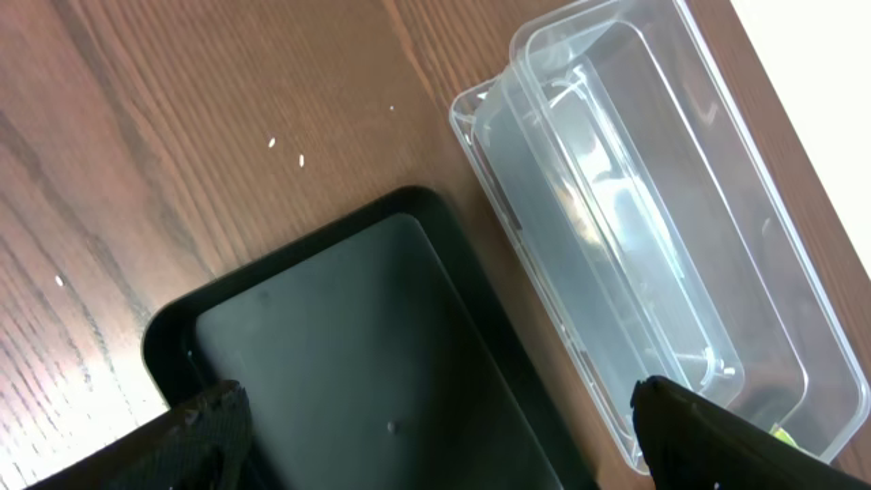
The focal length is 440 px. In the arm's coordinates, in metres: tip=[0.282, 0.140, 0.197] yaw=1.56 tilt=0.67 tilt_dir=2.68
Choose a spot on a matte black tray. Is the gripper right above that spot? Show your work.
Matte black tray: at (355, 327)
Spot straight below the gripper: (333, 336)
Gap right in the picture ≈ 0.015 m
Gap up in the picture ≈ 0.006 m
Picture right, in the arm's axes = (cos(yaw), sin(yaw)) = (cos(1.56), sin(1.56)) = (0.011, 1.000)
Picture up, in the arm's axes = (-sin(yaw), cos(yaw)) = (-1.000, 0.011)
Move = gap right × picture right + gap up × picture up = 0.015 × (0.011, 1.000) + 0.006 × (-1.000, 0.011) = (-0.006, 0.015) m
Target = tip + move = (0.282, 0.140) + (-0.006, 0.015) = (0.276, 0.155) m
Length of the move = √((-0.006)² + 0.015²) = 0.016 m
Lined up (within 0.02 m)? 0.016 < 0.02, so yes
